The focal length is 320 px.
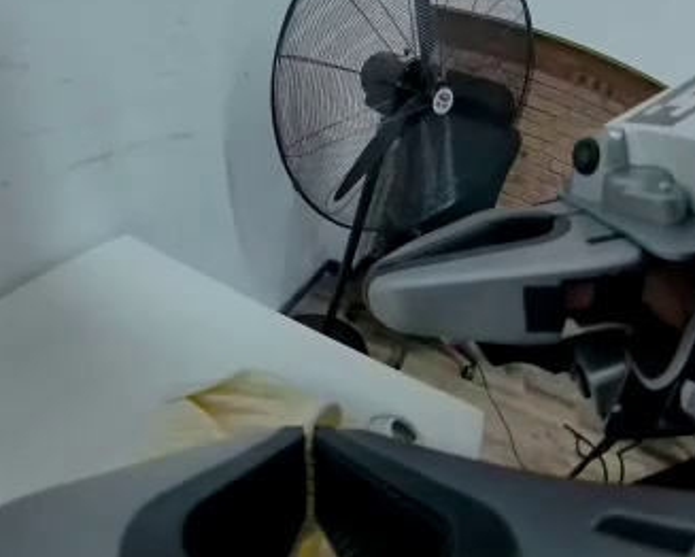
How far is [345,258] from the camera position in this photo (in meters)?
1.075

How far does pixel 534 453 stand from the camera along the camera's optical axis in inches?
46.23

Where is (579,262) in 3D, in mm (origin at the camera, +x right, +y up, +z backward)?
(75, 5, -95)

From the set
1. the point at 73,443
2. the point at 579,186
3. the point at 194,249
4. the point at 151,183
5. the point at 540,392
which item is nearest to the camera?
the point at 579,186

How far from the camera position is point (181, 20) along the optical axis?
40.1cm

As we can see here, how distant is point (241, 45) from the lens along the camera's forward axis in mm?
558

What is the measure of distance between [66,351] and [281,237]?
2.893 ft

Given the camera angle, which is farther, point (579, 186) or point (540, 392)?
point (540, 392)

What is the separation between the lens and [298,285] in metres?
1.479

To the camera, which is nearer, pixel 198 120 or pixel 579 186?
pixel 579 186

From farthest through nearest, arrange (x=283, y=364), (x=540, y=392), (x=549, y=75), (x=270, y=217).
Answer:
(x=540, y=392) → (x=549, y=75) → (x=270, y=217) → (x=283, y=364)

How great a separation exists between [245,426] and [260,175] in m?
0.718

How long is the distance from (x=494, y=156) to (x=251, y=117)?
0.904m

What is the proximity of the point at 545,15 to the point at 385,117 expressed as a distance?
3.294ft

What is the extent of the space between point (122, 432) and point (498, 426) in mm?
1411

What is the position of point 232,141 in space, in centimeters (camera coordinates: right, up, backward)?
(-25.5, 31.5, -66.5)

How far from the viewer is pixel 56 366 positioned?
250 millimetres

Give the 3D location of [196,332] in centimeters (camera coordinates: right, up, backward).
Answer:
(-17.6, -6.5, -34.7)

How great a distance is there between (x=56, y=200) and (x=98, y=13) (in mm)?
268

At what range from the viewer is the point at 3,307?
0.892ft

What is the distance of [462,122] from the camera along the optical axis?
2.537 feet

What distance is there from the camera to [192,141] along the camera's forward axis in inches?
21.62

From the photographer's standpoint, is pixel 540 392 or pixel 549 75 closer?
pixel 549 75
